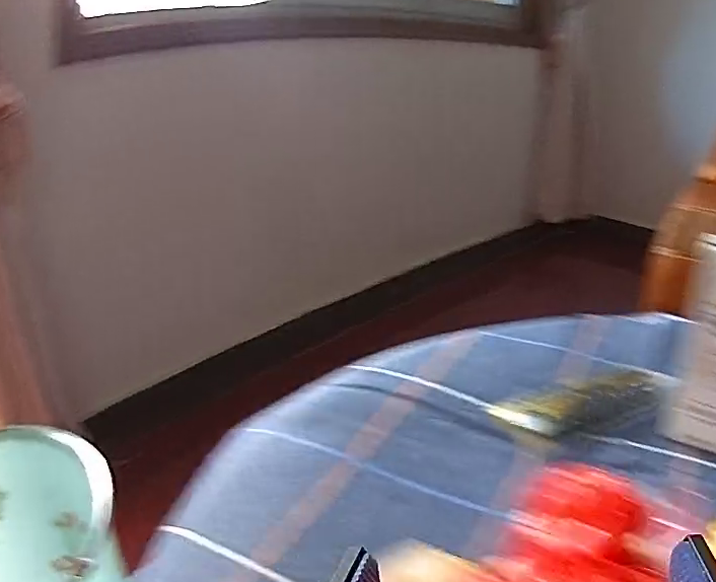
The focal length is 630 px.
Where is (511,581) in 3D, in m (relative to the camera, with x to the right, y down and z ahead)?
(0.038, 0.076, 0.149)

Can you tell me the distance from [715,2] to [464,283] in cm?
155.2

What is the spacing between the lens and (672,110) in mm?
2292

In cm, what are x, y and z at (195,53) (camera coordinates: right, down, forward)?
(-38.4, -53.2, 130.4)

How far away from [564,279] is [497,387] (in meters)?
1.993

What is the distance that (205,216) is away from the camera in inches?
57.17

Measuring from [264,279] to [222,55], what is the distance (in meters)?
0.584

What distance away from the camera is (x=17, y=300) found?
1.000 metres

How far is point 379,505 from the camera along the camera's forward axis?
0.309m

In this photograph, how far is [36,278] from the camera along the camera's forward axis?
3.504 feet

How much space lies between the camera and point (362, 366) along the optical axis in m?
0.439

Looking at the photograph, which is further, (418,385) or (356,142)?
(356,142)

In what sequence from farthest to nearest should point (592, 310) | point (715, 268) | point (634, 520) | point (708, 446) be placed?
point (592, 310) → point (708, 446) → point (715, 268) → point (634, 520)

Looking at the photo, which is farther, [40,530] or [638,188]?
[638,188]

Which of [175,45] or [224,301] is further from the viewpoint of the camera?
[224,301]

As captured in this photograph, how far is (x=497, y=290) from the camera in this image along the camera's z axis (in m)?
2.199

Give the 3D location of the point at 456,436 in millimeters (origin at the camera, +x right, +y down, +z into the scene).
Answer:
(58, 87, 363)

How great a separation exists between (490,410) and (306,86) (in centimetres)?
134.5

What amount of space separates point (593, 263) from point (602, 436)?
2.245m

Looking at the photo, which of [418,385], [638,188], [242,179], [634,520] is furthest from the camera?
[638,188]

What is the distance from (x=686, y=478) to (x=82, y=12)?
127.4cm

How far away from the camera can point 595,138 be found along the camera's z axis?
8.275 ft

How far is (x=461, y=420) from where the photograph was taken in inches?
14.83
